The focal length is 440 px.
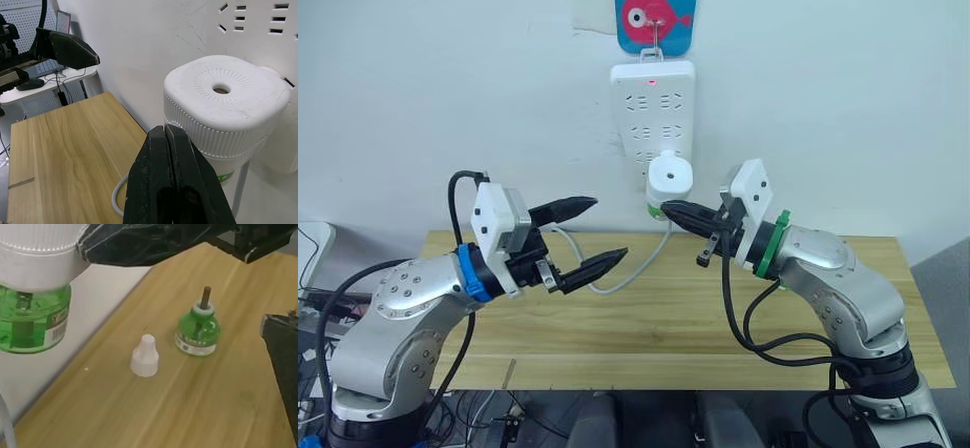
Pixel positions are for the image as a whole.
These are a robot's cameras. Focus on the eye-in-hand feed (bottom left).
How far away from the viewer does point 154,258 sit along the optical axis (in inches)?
6.65

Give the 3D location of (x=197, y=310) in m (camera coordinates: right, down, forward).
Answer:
(0.047, -0.026, 0.450)

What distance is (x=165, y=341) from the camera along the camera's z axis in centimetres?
47.0

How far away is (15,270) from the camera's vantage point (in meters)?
0.163

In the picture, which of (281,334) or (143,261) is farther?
(143,261)

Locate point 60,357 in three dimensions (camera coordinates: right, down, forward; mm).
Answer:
(-84, 21, 413)

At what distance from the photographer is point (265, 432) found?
1.300ft

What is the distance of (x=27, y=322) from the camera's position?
185 millimetres

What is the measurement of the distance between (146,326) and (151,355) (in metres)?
0.069

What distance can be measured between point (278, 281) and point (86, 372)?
1.006 ft

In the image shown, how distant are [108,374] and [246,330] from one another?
0.563ft

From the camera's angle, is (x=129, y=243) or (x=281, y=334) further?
(x=129, y=243)

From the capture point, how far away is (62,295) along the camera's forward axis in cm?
18.6

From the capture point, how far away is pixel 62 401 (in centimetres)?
38.9

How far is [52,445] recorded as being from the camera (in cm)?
35.4

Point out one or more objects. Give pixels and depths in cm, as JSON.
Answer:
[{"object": "white cap", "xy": [144, 357], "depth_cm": 42.2}, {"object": "green liquid bottle", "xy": [19, 315], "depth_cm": 18.2}]

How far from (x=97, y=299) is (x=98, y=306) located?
10 millimetres

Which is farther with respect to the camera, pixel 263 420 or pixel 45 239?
pixel 263 420
